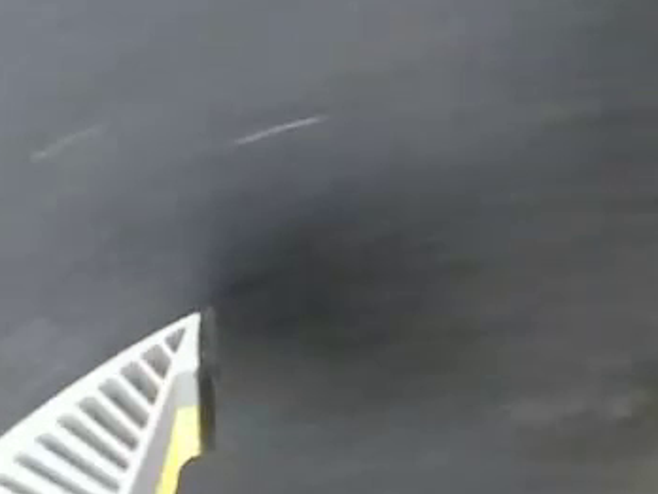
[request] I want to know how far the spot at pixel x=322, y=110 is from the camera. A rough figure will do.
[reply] 0.11 m.
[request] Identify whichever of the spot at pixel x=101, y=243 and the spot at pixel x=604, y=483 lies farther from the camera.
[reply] The spot at pixel x=604, y=483.
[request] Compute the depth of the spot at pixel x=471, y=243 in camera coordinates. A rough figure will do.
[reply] 0.12 m.
